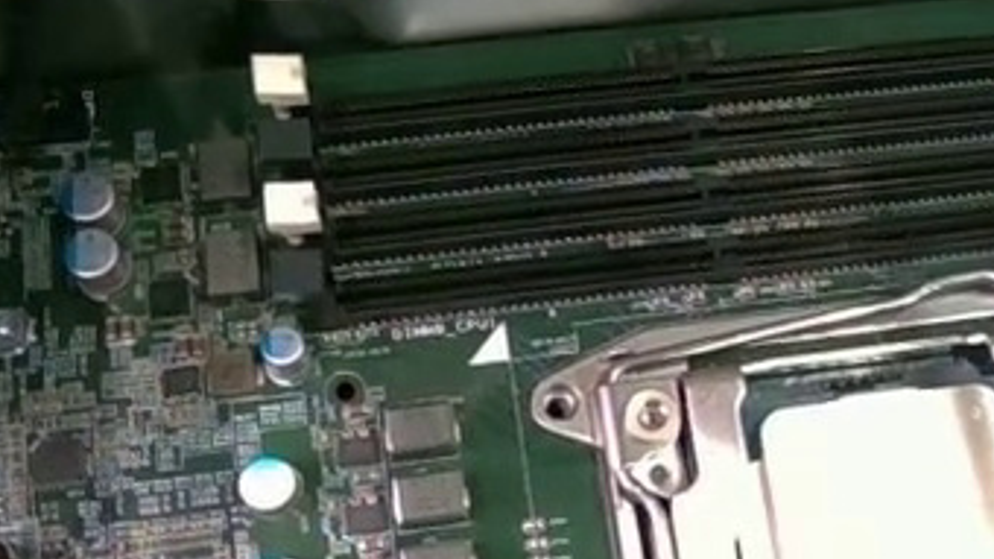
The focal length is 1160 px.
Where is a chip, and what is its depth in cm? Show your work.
Pixel: (425, 428)
Edge pixels: (384, 433), (456, 425)
Apparent size = √((456 - 384)² + (433 - 425)²) = 72 px
Real size ≈ 1.1 cm
Depth = focal length × real size / apparent size = 1160 × 1.1 / 72 = 17.7 cm
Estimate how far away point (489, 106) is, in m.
0.185
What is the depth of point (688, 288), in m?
0.184
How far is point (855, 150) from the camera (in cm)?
19.0
